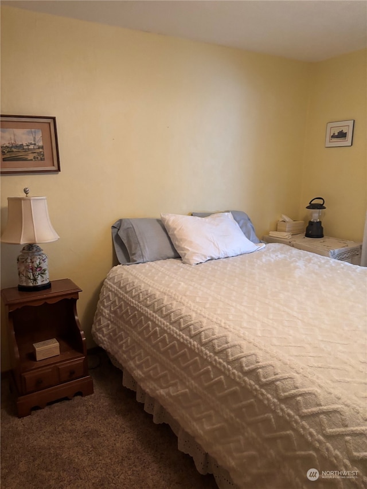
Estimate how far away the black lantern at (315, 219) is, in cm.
333.2
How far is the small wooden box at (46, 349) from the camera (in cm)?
216.6
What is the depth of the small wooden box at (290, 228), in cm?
347.5
